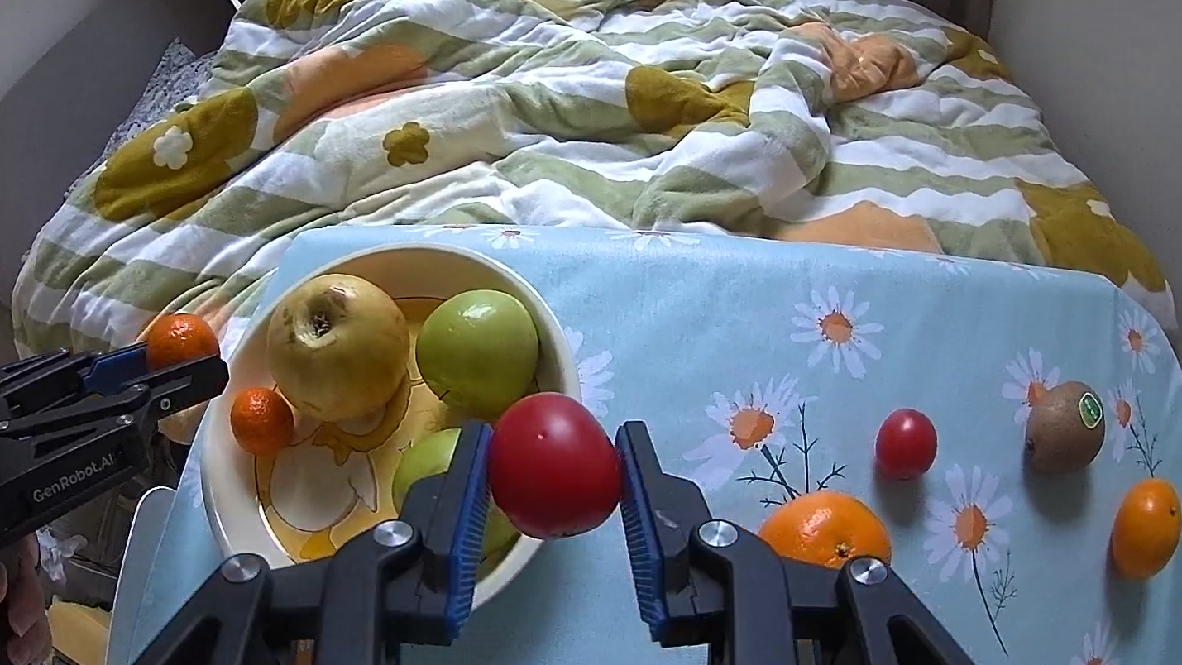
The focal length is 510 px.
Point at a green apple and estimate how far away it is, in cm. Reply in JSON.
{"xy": [476, 347], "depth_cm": 20.7}
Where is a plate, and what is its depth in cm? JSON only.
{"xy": [293, 504], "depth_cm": 22.5}
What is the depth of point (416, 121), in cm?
64.2
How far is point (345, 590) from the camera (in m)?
0.06
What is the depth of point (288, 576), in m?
0.07
